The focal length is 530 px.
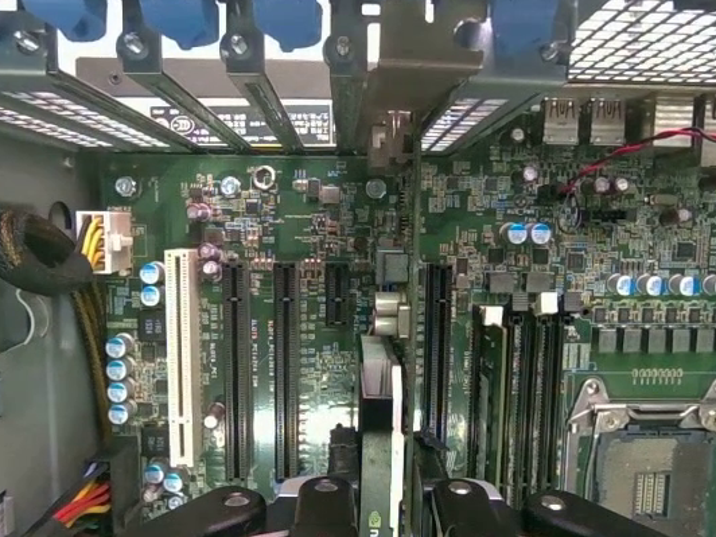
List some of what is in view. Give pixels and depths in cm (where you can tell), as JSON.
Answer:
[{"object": "green motherboard", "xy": [320, 218], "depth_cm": 21.5}, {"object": "gpu", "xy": [381, 408]}, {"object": "open processor socket", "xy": [649, 469], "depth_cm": 22.4}]

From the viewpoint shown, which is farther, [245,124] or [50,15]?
[245,124]

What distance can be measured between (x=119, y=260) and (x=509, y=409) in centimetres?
16.7

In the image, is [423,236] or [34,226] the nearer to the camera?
[34,226]

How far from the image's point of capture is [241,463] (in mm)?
219

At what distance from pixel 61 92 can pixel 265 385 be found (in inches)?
5.36

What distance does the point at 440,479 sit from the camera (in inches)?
4.35

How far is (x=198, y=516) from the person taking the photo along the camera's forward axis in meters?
0.091

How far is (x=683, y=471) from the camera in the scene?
224 millimetres

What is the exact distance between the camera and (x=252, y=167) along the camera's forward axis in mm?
213

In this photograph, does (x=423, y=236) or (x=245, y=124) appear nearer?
(x=245, y=124)

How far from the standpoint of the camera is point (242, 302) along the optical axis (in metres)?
0.215

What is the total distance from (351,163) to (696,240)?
0.147 meters

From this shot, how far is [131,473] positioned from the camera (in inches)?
8.26

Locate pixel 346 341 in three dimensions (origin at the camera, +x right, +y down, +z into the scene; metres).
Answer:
(-0.005, 0.030, 0.219)

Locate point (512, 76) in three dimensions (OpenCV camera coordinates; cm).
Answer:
(3.1, -3.8, 10.6)

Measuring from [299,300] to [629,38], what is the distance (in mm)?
143

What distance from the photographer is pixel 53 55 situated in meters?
0.104
